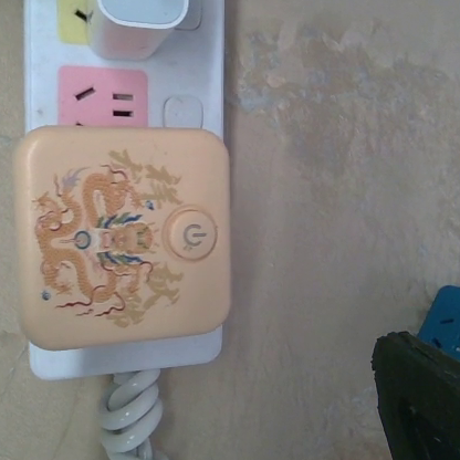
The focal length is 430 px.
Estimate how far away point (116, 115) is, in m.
0.176
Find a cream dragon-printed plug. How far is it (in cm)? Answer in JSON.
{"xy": [123, 208], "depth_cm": 11.2}
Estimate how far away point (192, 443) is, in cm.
21.3
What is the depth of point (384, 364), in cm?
8.9
